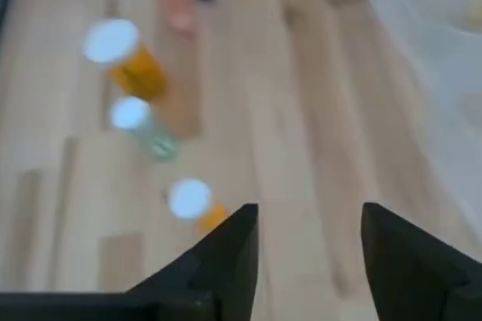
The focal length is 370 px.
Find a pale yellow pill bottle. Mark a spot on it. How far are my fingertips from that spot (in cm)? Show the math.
Where the fingertips would meet: at (303, 215), depth ≈ 10.9 cm
Pale yellow pill bottle: at (114, 49), depth ≈ 29.2 cm
Forward = object depth - fingertip depth = 29.2 - 10.9 = 18.3 cm
Right of the fingertips ≈ -13.3 cm
Down from the fingertips ≈ -10.1 cm
Distance = √(forward² + right² + down²) = √(18.3² + (-13.3)² + (-10.1)²) = 24.8 cm
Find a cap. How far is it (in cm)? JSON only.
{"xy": [129, 110], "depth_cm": 26.8}
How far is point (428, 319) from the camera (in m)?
0.063
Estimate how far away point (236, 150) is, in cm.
30.9
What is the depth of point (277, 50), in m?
0.347
